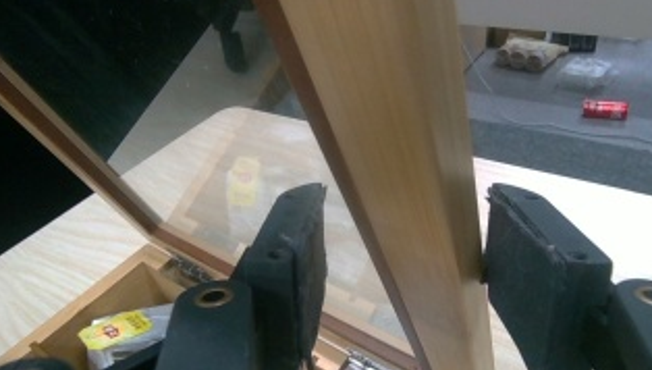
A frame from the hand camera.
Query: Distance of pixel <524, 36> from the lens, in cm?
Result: 197.7 cm
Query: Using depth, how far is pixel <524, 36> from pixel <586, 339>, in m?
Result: 2.207 m
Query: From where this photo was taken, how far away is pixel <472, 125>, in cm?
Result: 159.5 cm
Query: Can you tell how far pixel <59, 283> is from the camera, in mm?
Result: 399 mm
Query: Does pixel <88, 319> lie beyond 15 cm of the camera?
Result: yes
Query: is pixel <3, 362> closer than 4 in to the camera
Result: no
